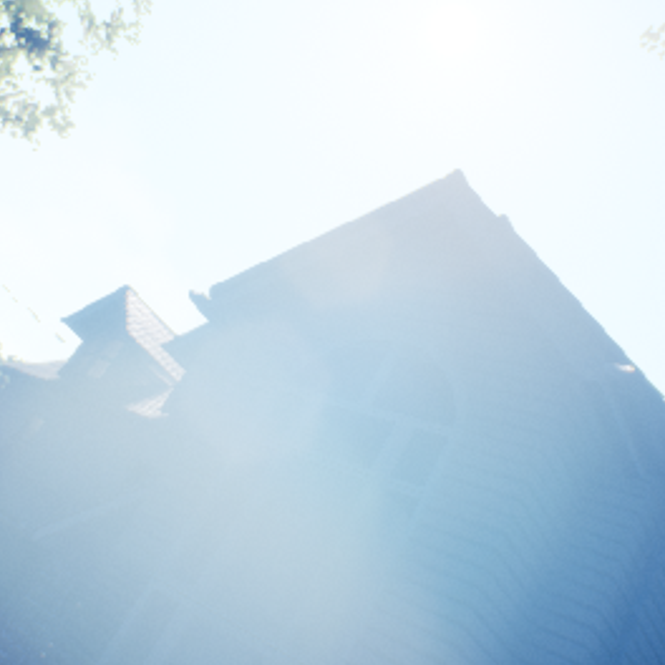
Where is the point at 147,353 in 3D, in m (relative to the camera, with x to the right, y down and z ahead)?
(-5.23, 0.59, 22.51)

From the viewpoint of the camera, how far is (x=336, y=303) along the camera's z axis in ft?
32.0

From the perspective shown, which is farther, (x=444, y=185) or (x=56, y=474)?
(x=56, y=474)

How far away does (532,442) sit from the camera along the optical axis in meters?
7.34

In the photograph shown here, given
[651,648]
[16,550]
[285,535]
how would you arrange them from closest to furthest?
[651,648] → [285,535] → [16,550]

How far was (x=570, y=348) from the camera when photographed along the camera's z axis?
7.13m

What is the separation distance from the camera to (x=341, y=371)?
33.1ft

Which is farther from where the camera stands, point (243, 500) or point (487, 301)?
point (243, 500)

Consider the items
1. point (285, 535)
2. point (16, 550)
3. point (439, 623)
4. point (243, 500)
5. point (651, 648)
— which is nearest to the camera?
point (439, 623)

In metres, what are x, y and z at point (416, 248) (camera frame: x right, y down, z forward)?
(1.00, -1.02, 9.72)

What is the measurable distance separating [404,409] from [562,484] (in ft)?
8.98

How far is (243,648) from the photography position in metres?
11.3

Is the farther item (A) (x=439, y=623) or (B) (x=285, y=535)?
(B) (x=285, y=535)

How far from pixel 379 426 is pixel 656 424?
14.8 feet

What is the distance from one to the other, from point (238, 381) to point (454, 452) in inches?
123

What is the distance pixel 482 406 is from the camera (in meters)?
7.84

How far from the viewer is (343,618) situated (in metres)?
13.0

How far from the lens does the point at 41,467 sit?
2079 centimetres

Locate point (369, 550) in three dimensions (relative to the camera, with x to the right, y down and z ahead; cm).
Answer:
(58, 353, 1323)

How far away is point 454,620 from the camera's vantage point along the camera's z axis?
664 cm

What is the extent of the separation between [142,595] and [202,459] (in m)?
1.60

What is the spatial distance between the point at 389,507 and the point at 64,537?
6132 mm

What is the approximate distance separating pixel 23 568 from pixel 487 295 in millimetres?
14599
